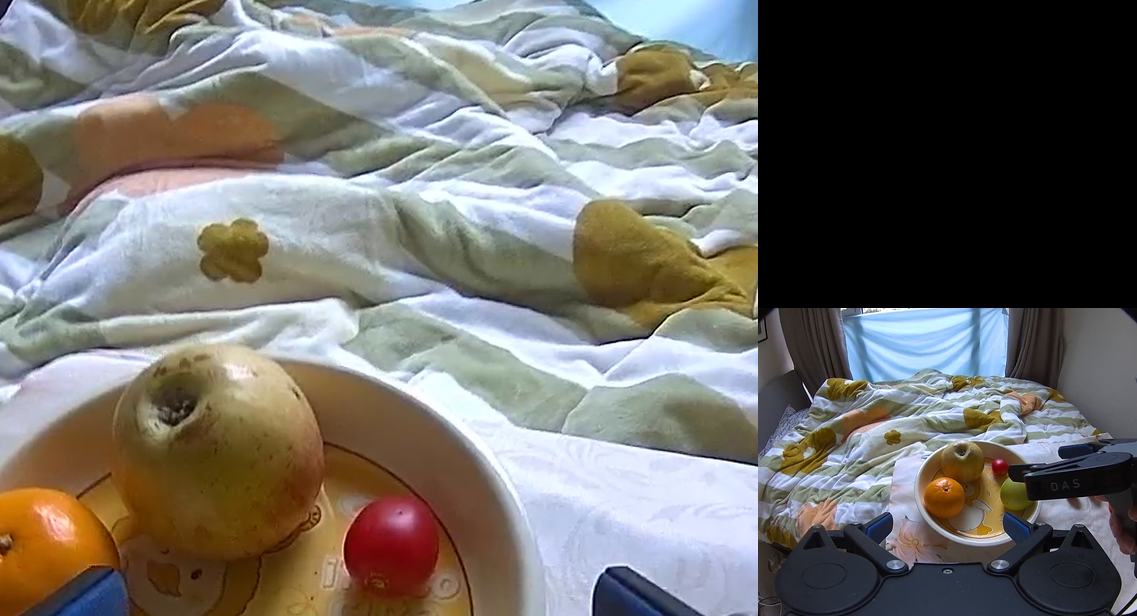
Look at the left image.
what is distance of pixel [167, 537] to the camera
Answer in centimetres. 23.0 cm
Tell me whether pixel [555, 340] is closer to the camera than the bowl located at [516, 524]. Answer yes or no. no
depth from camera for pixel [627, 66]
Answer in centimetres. 95.4 cm
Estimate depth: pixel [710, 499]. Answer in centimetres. 26.9 cm
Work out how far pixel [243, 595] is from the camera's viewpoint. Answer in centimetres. 23.8 cm
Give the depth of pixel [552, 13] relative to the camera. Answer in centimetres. 107.1 cm
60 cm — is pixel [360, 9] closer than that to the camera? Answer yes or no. no
